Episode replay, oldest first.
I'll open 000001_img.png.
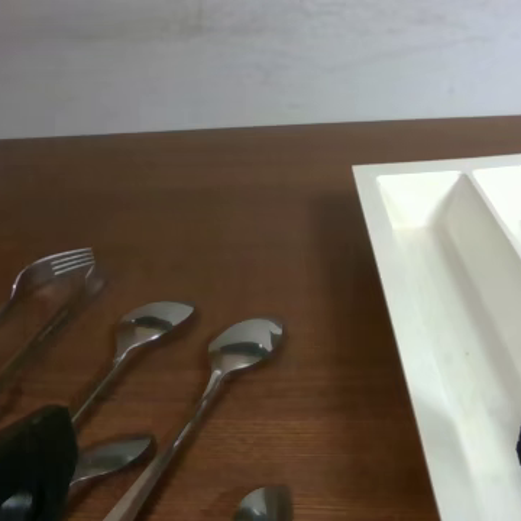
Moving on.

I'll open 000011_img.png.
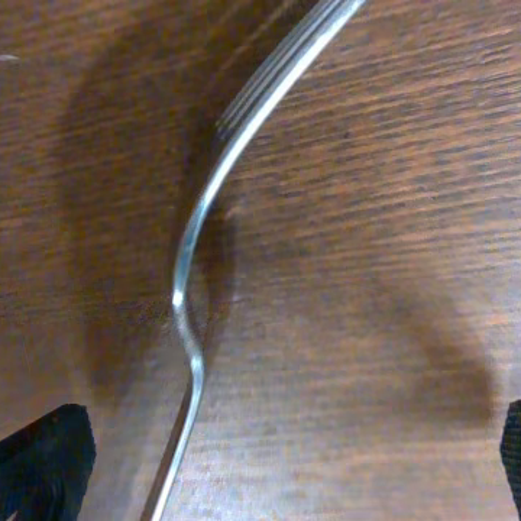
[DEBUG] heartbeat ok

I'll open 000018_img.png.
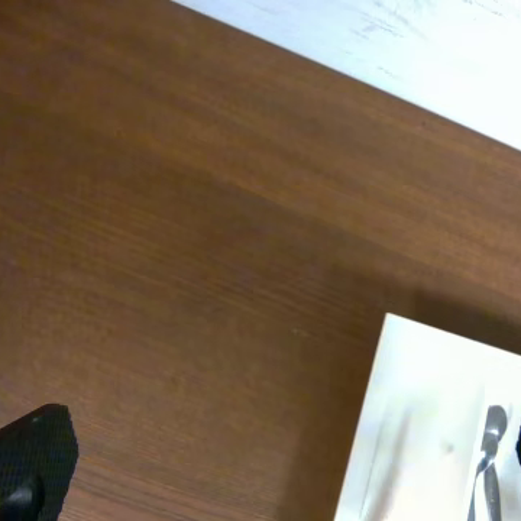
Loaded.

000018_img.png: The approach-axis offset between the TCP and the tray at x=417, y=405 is 0.234 m.
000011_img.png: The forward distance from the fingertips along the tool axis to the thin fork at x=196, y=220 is 0.012 m.
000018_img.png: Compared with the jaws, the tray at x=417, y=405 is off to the right.
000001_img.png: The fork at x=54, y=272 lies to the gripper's left.
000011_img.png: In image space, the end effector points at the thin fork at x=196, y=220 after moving up.
